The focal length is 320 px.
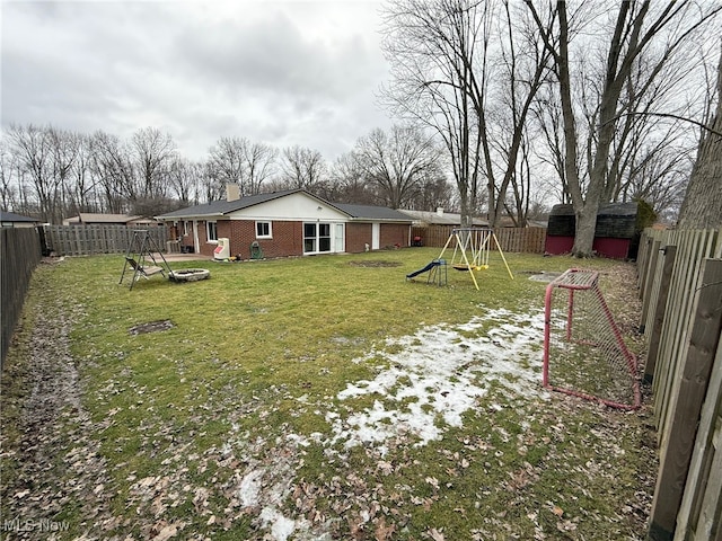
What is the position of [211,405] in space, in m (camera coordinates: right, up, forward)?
(-1.54, -1.39, 3.24)

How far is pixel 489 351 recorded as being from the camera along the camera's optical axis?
177 inches

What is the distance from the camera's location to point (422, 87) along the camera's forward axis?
61.9 ft

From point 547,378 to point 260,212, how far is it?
14.8 m

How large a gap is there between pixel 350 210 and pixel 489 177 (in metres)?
9.06

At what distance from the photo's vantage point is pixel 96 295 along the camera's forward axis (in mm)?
7926

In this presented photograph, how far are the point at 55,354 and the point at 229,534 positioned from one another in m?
4.53

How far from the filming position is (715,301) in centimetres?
164

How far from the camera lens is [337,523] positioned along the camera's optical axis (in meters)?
1.98

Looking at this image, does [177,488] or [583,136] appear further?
[583,136]

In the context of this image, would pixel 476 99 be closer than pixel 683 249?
No

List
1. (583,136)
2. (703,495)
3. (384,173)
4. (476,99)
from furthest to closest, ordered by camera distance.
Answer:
(384,173) > (583,136) > (476,99) > (703,495)

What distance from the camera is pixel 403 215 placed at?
2403 centimetres

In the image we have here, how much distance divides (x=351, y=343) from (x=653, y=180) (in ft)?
103

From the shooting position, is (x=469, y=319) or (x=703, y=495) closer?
(x=703, y=495)

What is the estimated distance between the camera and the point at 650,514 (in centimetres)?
192

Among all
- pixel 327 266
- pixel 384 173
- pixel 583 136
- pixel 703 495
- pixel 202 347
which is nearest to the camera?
pixel 703 495

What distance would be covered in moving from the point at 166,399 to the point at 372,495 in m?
2.45

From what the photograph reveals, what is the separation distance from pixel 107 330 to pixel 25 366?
133cm

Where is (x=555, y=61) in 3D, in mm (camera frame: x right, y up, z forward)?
(9202, 9896, 14906)

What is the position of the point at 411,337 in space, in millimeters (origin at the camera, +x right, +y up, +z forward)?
(801, -1071, 5031)

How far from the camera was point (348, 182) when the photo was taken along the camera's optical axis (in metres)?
44.6

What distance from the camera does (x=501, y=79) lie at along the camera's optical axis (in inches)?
781
